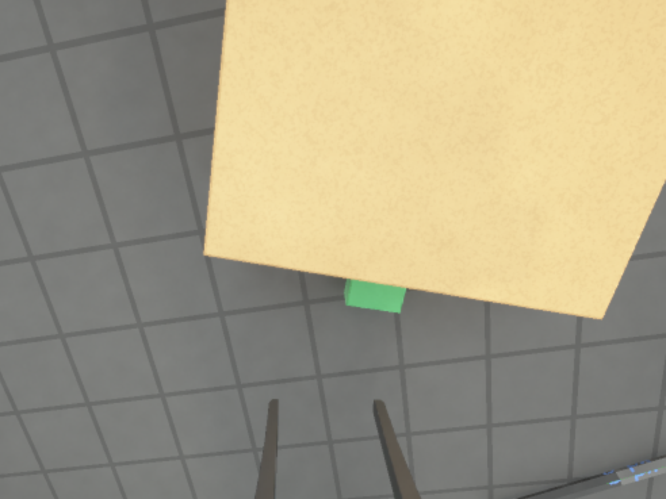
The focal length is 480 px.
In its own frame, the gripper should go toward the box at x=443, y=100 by 0.03 m to the right and 0.08 m up.
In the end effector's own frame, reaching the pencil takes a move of 0.14 m to the right, 0.10 m down and 0.07 m forward.
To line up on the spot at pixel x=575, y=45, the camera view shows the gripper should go up.
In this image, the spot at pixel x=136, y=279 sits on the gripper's left.
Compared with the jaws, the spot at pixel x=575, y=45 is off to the right.
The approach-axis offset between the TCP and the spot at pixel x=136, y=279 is 0.09 m.
